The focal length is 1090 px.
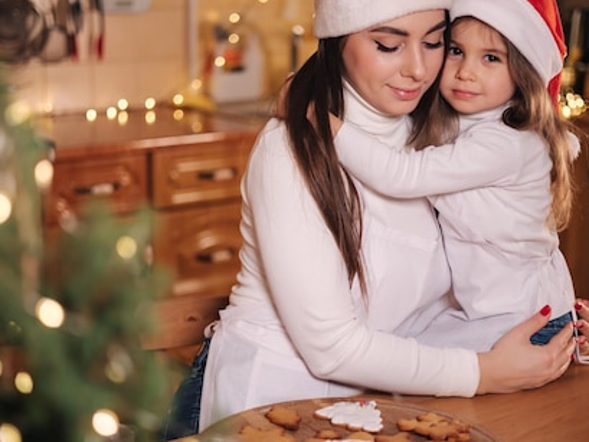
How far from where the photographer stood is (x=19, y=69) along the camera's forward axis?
3.45 m

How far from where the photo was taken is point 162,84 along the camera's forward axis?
3786mm

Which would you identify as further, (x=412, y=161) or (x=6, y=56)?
(x=6, y=56)

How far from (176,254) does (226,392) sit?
68.8 inches

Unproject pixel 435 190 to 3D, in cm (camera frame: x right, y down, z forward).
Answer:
(21, -4, 160)

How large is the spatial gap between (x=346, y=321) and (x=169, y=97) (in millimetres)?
2454

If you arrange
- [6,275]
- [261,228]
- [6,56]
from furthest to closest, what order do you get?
[6,56] → [261,228] → [6,275]

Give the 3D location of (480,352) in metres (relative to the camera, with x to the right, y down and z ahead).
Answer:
(0.27, 0.19, 1.58)

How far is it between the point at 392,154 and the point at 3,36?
215cm

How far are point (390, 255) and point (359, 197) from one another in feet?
0.32

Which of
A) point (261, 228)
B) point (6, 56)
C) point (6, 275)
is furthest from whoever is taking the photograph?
point (6, 56)

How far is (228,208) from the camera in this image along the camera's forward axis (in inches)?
133

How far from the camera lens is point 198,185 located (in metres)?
3.28

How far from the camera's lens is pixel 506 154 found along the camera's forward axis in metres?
1.63

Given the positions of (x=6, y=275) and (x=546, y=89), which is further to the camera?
(x=546, y=89)

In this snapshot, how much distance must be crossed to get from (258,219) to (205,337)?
0.95 ft

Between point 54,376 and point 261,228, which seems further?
point 261,228

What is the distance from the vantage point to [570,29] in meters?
4.04

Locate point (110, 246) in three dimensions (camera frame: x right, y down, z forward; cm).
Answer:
(-9, 1, 54)

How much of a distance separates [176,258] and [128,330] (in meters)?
2.77

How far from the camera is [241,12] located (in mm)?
3890

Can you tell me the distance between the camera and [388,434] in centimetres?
130

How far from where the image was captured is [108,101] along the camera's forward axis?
369cm
